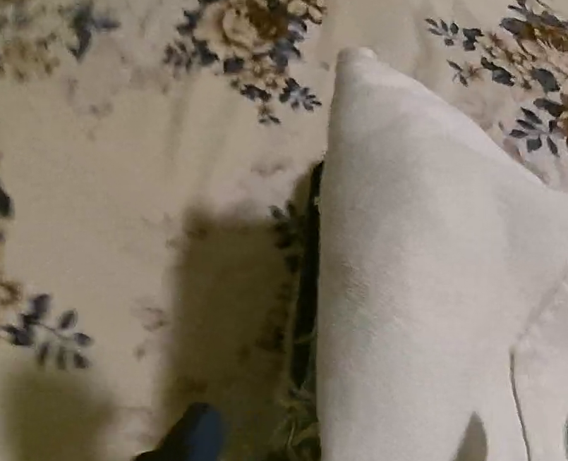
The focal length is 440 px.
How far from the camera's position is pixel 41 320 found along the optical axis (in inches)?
13.97

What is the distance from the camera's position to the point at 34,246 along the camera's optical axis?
38.1cm

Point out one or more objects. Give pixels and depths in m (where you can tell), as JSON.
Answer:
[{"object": "floral bedspread", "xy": [72, 154], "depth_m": 0.420}, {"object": "white pants", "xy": [461, 310]}]

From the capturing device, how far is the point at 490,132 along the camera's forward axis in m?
0.472

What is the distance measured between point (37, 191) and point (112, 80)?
5.97 inches

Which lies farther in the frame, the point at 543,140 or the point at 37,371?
the point at 543,140

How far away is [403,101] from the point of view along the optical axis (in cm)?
19.9

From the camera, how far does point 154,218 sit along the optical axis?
40.1 centimetres

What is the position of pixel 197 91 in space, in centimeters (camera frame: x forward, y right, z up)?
(45.8, -10.1, 15.3)

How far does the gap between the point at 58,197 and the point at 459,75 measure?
1.640 ft

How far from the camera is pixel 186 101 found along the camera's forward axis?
45.3cm

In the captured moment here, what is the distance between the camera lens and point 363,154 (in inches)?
7.39

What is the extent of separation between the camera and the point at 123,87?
454 mm

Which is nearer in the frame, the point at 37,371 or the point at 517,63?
the point at 37,371

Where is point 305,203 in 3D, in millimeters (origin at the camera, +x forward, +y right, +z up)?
(413, 21, 26)

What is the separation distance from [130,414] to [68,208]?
0.206 meters

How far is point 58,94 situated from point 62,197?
0.460 ft
